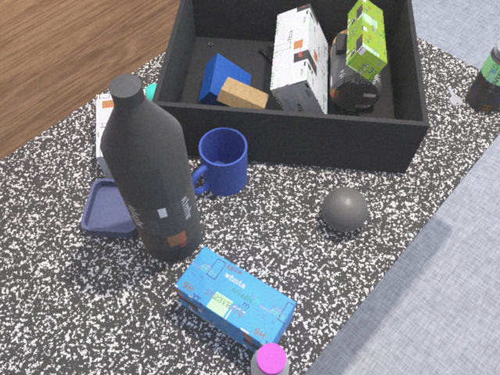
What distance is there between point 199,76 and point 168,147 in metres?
0.424

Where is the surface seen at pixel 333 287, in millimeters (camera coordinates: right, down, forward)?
(118, 140, 639)

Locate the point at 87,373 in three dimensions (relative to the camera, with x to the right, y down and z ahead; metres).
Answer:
(-0.207, 0.237, 0.577)

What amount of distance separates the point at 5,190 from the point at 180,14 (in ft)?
1.332

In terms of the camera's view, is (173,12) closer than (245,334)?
No

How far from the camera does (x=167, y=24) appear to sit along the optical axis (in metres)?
1.022

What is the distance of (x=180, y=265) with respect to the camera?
655mm

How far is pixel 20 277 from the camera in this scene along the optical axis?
0.644m

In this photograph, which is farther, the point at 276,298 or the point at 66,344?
the point at 66,344

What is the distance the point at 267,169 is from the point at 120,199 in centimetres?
23.9

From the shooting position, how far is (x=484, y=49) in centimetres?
185.9

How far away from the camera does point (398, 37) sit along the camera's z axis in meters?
0.824

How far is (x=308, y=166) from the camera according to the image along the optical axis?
0.748m

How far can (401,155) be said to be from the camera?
0.701m

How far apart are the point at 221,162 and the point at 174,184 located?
0.813 feet

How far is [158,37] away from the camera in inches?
40.39

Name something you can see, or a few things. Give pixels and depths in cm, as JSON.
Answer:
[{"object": "box", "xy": [241, 95], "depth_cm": 70.8}, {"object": "ball", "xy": [344, 209], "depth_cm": 63.4}]

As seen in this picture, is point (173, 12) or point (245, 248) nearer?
point (245, 248)
